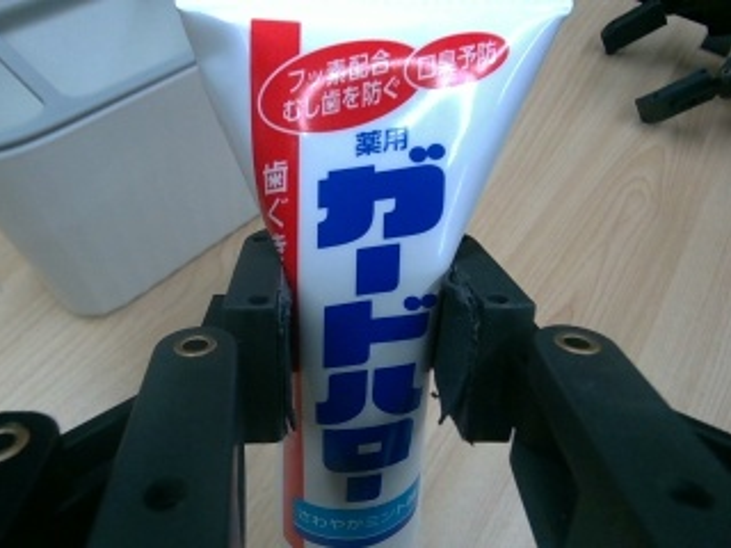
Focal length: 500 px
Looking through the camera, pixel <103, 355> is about 219mm away.
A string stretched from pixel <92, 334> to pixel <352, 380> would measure 179mm.
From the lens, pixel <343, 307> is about 91mm away.
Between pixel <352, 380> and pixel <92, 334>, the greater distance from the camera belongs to pixel <92, 334>.
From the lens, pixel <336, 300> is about 90mm away.
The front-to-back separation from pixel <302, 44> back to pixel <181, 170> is 137mm.
